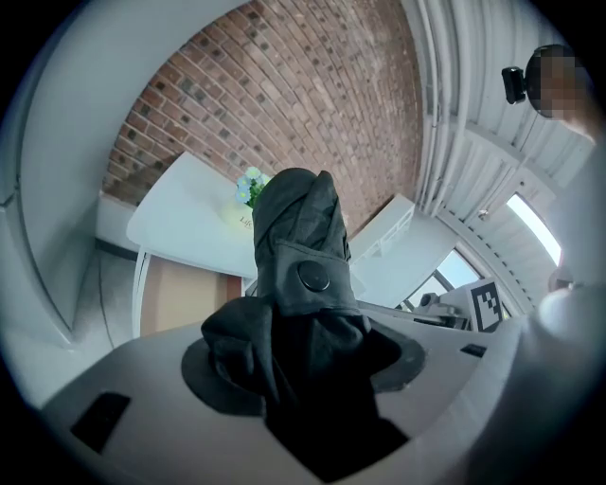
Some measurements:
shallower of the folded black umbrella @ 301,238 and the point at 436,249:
folded black umbrella @ 301,238
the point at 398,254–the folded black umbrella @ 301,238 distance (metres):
2.97
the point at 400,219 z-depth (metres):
1.61
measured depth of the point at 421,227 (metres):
2.38
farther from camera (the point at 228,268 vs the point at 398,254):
point at 398,254
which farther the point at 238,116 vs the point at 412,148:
point at 412,148
